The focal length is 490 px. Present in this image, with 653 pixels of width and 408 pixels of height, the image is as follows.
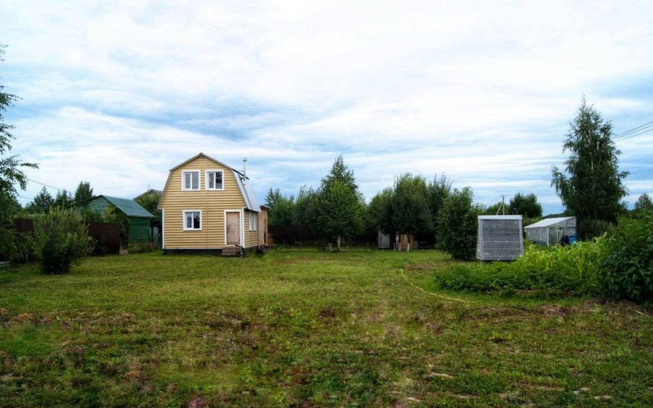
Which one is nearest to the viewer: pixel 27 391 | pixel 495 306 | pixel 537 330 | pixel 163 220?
pixel 27 391

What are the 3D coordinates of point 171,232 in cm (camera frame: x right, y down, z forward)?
(-833, 154, 2620)

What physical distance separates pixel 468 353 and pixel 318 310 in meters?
3.26

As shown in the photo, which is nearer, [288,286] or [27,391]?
[27,391]

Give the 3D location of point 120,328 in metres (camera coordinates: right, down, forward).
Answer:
(-2.99, 1.81, 7.11)

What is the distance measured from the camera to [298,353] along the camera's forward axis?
19.1ft

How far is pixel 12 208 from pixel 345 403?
13614 millimetres

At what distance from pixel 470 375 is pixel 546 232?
30.4 meters

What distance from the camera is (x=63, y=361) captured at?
5.46 m

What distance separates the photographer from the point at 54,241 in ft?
50.1

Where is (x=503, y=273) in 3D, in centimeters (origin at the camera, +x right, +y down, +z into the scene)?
(389, 152, 1065)

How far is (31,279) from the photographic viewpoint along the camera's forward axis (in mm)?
14055

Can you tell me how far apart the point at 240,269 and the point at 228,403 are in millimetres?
12551

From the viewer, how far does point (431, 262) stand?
1954 centimetres

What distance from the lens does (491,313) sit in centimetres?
812

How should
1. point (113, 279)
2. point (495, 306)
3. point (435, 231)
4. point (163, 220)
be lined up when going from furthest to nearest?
point (435, 231) → point (163, 220) → point (113, 279) → point (495, 306)

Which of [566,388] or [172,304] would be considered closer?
[566,388]

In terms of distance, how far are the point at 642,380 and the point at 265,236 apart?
3051 centimetres

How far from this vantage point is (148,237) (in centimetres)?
3319

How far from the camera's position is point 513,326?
717 centimetres

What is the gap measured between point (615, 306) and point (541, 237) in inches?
1081

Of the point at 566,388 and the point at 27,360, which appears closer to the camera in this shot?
the point at 566,388

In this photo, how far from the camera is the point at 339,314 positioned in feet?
26.9
